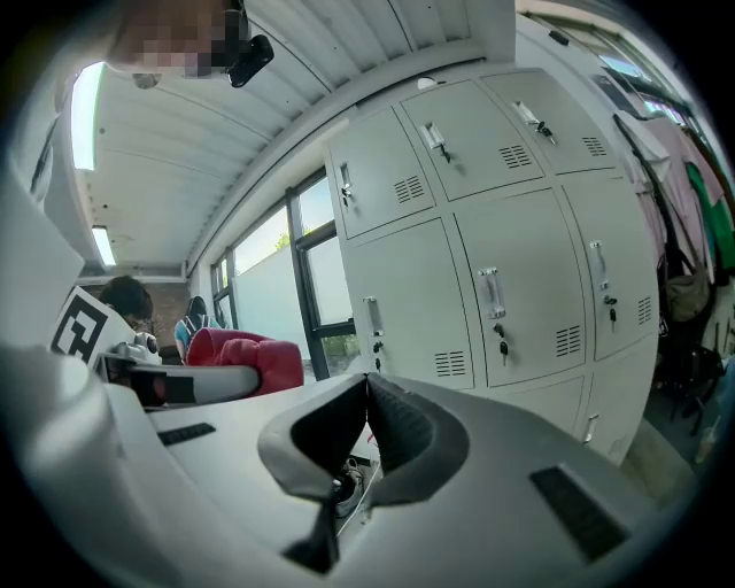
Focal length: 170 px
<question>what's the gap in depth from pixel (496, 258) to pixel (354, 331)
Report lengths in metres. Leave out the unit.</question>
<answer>1.0</answer>
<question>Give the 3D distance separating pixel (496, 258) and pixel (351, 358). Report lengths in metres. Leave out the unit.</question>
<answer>1.3</answer>
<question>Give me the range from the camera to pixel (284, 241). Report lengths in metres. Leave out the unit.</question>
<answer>1.7</answer>
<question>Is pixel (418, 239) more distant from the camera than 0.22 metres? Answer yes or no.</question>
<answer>yes</answer>
